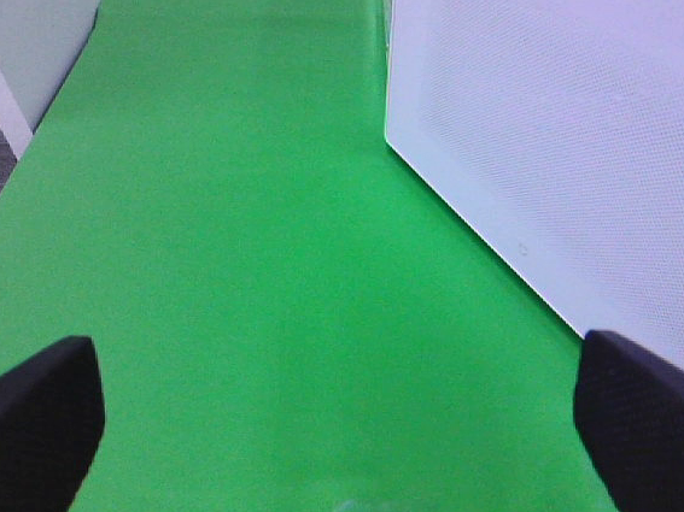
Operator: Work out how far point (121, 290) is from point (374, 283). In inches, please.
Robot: That's roughly 7.3 inches.
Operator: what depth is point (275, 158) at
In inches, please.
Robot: Close to 20.8 inches.
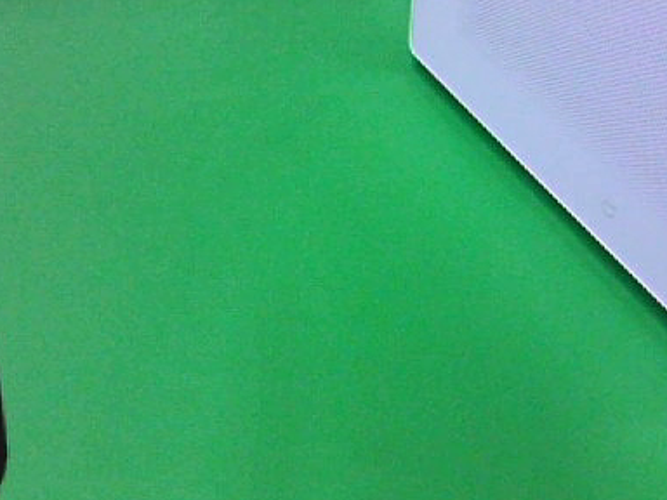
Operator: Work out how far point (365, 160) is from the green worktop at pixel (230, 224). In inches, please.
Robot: That's roughly 3.3 inches.
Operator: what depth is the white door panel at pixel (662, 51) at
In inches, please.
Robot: Close to 13.2 inches.
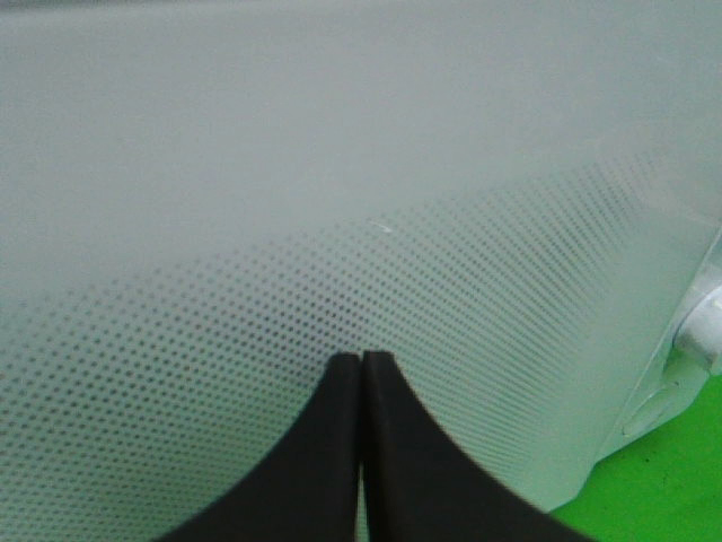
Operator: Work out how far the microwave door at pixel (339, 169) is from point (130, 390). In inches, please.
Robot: That's roughly 2.5 inches.
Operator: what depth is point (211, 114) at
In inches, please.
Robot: Close to 4.0 inches.
